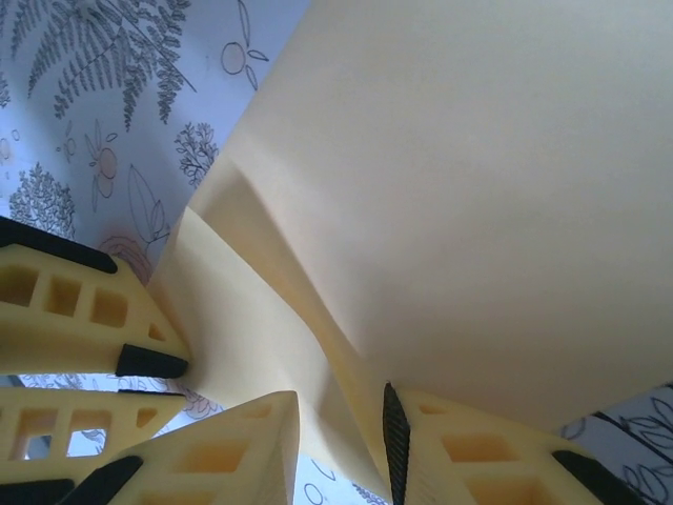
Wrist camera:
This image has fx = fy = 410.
(1) How far is point x=130, y=164 to point x=488, y=368 (cm)?
Solution: 12.4cm
(2) Which one is less deep in the scene, point x=532, y=260 or point x=130, y=164?
Solution: point x=532, y=260
(3) Any idea how far point x=133, y=174 is from point x=532, y=260 (cm)?
Solution: 12.3cm
(4) I need to know which is nearer the camera, point x=133, y=174 or point x=519, y=289.
Solution: point x=519, y=289
(5) Estimate the distance between the camera and point x=371, y=125. (in cm)
Solution: 8.9cm
(6) How far back from the lens is point x=488, y=368 (cm)?
Solution: 8.3cm
(7) Estimate, in the real 3D scene, the distance from point x=556, y=158 to point x=519, y=289. (in cm)
Solution: 2.5cm
(8) What's the distance to point x=556, y=158 from the camera position (cm)?
Solution: 7.1cm
